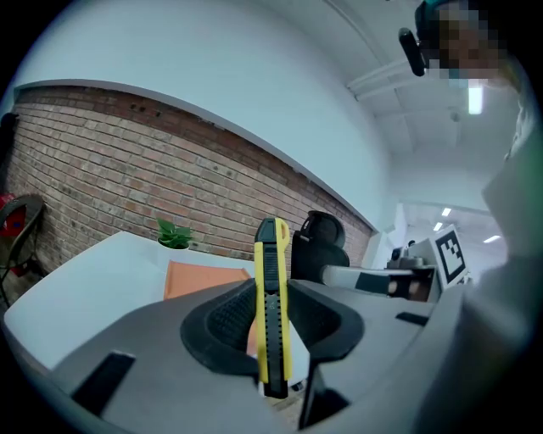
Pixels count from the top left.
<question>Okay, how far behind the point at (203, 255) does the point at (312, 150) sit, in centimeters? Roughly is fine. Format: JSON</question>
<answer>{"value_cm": 29}</answer>
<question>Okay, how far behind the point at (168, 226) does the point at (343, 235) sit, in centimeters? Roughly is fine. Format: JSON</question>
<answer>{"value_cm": 22}</answer>
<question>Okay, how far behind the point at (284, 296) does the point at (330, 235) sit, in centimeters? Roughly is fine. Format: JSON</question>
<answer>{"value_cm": 52}</answer>
